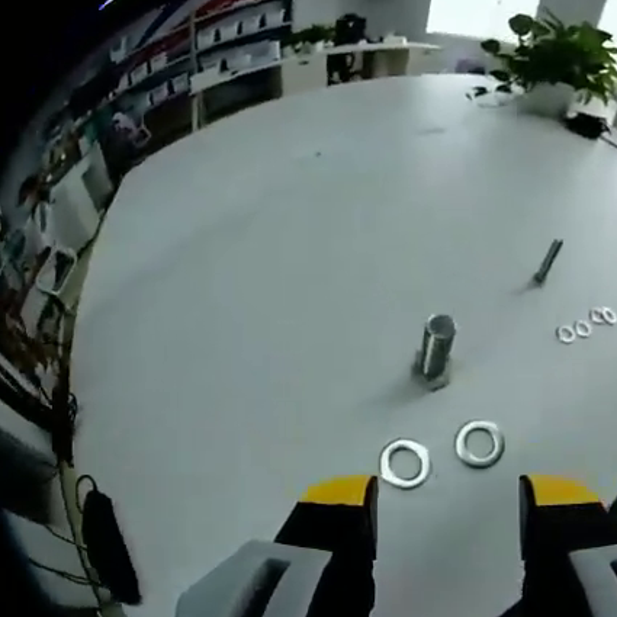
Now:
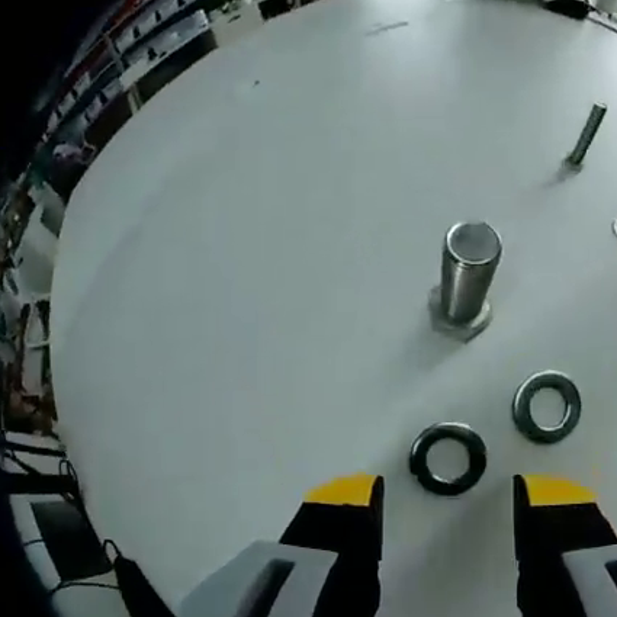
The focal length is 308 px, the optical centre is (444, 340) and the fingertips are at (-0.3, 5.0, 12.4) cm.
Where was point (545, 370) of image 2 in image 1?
[482, 420]
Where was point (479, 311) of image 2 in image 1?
[442, 371]
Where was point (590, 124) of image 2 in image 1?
[550, 252]
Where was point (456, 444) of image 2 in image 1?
[411, 456]
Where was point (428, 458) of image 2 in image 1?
[391, 462]
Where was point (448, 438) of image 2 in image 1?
[405, 451]
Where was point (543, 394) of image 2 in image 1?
[477, 435]
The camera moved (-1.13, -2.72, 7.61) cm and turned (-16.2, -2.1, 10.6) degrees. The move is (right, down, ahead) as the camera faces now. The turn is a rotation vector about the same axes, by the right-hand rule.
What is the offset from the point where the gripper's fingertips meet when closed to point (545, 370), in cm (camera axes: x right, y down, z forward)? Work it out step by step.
Same point in image 1: (482, 420)
Lens distortion: small
With the camera's turn undone = (482, 420) rotated by (16.2, 2.1, -10.6) degrees = (498, 323)
Disparity in x = 498 - 545 = -47 px
Pixels from centre = 498 - 444 = 54 px
Depth = (focal length · move right - pixels from centre · move ahead) / disparity = (308 · (-1.13) - 54 · 7.61) / (-47) = (-348.04 - 410.94) / (-47) = -758.98 / (-47) = 16.1 cm
Right of the camera ≈ 5.5 cm
Down from the camera ≈ 1.7 cm
From the fingertips = (right, down, depth) - fingertips = (5.5, 1.7, 16.1) - (-0.3, 5.0, 12.4) = (5.8, -3.3, 3.7) cm
Is that point where the fingertips would close? no
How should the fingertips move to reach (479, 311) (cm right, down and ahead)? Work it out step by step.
Same point in image 1: (442, 371)
Lens distortion: small
With the camera's turn undone = (442, 371) rotated by (16.2, 2.1, -10.6) degrees = (451, 282)
Disparity in y = 282 - 311 = -29 px
Pixels from centre = 282 - 340 = -58 px
Depth = (focal length · move down - pixels from centre · move ahead) / disparity = (308 · (-2.72) - (-58) · 7.61) / (-29) = (-837.76 - (-441.38)) / (-29) = -396.38 / (-29) = 13.7 cm
Right of the camera = (x - centre x) · depth / focal length = (479 - 444) · 13.7 / 308 = 1.6 cm
Down from the camera = (y - centre y) · depth / focal length = (311 - 340) · 13.7 / 308 = -1.3 cm
From the fingertips = (right, down, depth) - fingertips = (1.6, -1.3, 13.7) - (-0.3, 5.0, 12.4) = (1.9, -6.3, 1.3) cm
Is that point where the fingertips would close? no
